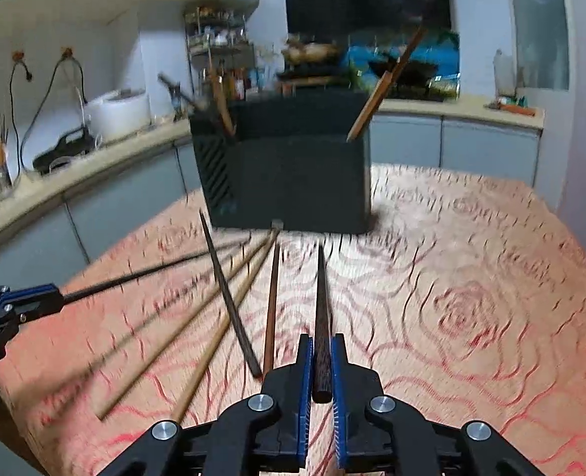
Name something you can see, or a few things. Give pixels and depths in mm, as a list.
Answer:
- rose-patterned worktop (500,322): 200 mm

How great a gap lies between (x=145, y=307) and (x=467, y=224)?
0.38m

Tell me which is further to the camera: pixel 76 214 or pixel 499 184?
pixel 76 214

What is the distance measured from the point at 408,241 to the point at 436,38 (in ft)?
4.91

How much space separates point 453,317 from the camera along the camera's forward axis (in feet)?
0.71

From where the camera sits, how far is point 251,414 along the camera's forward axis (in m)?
0.07

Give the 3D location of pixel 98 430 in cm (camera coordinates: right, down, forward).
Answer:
(-14.5, 13.1, 15.6)

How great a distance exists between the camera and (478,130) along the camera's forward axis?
913 mm

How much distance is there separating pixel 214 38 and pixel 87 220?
1.16 meters

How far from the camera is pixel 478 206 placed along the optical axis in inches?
15.48

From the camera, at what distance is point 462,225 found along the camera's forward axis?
348 millimetres

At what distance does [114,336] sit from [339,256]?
240 millimetres

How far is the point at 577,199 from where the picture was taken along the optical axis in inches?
24.29

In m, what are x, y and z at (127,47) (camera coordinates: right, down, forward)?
(-0.802, -0.921, 1.100)

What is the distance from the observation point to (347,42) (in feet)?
4.69

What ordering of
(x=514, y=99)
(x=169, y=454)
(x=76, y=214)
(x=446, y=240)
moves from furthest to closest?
(x=514, y=99)
(x=76, y=214)
(x=446, y=240)
(x=169, y=454)

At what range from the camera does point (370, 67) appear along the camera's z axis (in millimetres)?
1188

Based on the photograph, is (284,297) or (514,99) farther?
(514,99)
